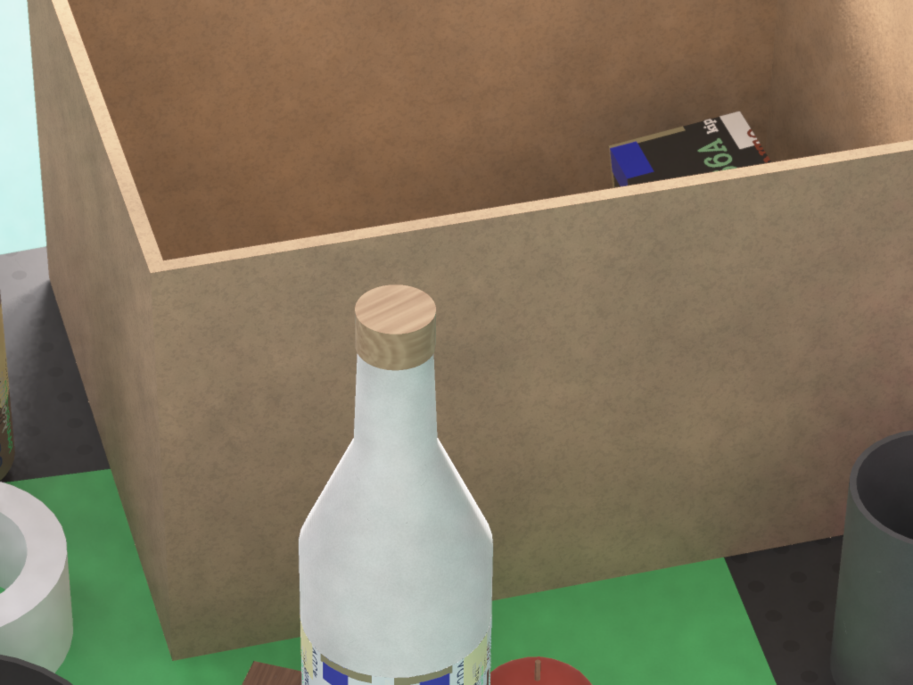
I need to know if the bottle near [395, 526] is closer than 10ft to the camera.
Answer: Yes
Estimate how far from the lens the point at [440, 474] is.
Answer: About 4.2ft from the camera.
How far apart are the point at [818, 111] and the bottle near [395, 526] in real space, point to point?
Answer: They're about 1.8ft apart.
